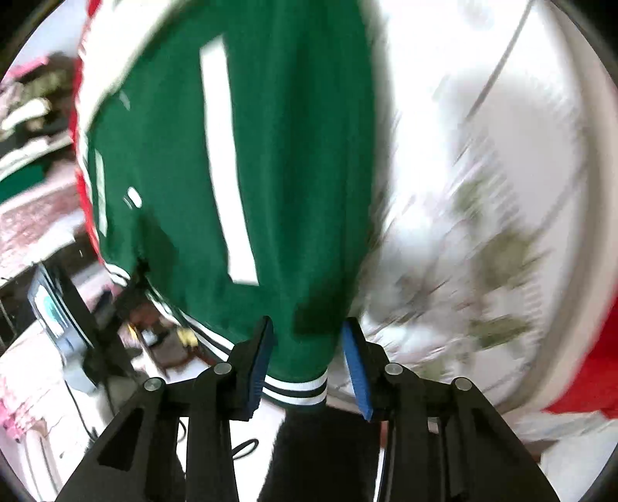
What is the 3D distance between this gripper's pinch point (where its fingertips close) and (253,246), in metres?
0.054

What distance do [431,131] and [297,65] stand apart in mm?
59

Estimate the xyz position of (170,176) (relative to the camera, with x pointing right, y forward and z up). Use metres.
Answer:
(-0.099, 0.146, 0.063)

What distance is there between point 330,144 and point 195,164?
9.2cm

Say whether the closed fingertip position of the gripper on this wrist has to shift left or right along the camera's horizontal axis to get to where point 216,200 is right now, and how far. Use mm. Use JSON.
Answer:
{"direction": "left", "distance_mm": 55}

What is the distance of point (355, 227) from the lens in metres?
0.100

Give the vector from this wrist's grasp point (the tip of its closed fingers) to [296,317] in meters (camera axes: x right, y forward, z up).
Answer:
(-0.005, 0.001, 0.006)

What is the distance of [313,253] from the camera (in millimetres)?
109

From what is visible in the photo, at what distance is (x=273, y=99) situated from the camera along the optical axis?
79mm

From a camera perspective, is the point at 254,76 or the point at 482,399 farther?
the point at 254,76

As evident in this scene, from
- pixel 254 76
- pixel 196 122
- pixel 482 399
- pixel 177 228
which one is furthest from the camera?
pixel 177 228

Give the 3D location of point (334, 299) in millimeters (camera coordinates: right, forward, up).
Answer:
(16, 119, -19)

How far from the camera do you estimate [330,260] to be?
108 millimetres

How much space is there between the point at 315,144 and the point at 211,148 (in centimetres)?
6.8

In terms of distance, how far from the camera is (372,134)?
0.081 m

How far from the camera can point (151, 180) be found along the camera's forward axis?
160 millimetres

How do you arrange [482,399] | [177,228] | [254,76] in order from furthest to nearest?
1. [177,228]
2. [254,76]
3. [482,399]

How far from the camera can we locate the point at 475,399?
0.169 ft

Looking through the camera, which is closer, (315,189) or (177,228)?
(315,189)

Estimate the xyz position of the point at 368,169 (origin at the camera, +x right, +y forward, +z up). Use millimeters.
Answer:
(26, 87, 37)

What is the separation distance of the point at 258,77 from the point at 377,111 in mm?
53

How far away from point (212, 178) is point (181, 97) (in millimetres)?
61

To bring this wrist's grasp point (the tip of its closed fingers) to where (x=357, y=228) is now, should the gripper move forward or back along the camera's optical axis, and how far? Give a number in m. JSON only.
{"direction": "back", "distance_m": 0.028}

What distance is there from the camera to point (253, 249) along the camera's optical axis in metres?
0.134

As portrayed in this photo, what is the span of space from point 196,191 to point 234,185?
0.038 m

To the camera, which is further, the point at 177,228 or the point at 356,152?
the point at 177,228

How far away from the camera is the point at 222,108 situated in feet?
0.322
